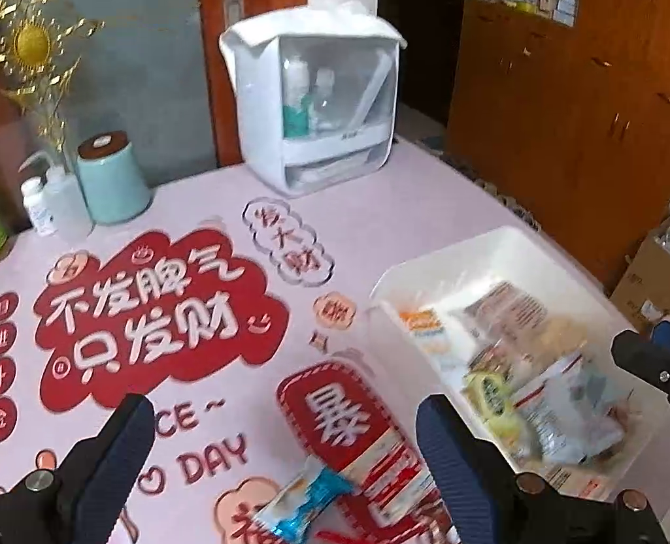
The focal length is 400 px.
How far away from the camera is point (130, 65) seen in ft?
1.829

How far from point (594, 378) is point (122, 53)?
2.721ft

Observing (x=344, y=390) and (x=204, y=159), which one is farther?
(x=204, y=159)

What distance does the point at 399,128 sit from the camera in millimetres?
2762

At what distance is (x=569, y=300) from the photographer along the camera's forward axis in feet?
1.449

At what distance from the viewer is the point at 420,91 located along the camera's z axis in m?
2.945

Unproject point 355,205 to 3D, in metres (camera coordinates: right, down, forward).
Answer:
(0.035, -0.111, 0.664)

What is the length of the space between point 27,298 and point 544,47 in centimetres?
213.9

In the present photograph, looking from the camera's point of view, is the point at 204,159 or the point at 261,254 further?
the point at 204,159

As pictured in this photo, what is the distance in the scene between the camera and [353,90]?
61.5 cm

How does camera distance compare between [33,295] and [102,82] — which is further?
[102,82]

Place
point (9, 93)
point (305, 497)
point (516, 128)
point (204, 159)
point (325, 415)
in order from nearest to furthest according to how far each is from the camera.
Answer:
point (305, 497), point (325, 415), point (9, 93), point (204, 159), point (516, 128)

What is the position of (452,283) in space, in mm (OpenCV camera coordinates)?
(150, 13, 500)

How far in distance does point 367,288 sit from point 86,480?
468mm

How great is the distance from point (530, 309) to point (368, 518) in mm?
302

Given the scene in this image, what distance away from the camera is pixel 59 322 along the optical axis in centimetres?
43.7

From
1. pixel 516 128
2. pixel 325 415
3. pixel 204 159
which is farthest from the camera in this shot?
pixel 516 128

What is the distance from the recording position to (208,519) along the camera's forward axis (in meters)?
0.294

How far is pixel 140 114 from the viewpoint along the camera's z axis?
62.5 centimetres

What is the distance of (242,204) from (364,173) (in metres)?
0.239

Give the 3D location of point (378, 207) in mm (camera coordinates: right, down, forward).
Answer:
(74, -108, 667)

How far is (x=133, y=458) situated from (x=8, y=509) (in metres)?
0.039

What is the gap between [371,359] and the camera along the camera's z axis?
442mm
